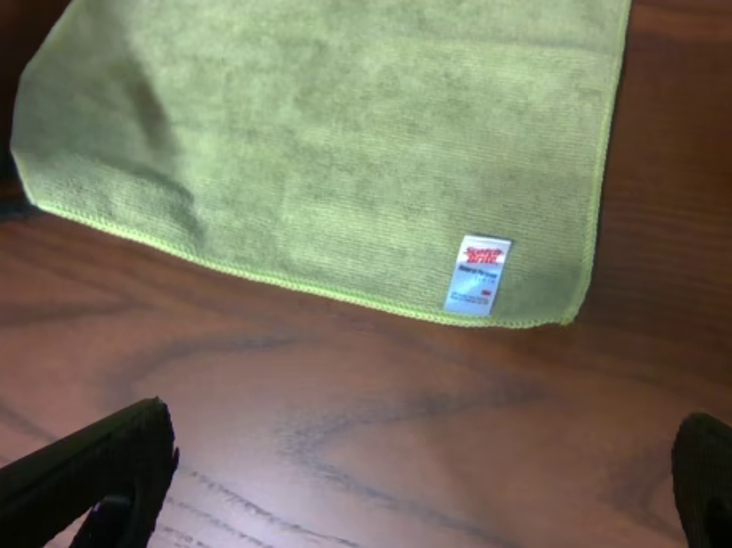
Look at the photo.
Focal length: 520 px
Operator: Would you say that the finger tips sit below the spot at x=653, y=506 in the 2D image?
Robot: No.
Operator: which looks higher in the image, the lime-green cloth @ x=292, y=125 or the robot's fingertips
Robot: The lime-green cloth @ x=292, y=125.
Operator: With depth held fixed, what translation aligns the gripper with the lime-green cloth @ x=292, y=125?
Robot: Left 2.6 in / up 0.9 in.
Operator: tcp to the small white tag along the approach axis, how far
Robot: 5.6 in.
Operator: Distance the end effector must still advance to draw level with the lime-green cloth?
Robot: 7.7 in.
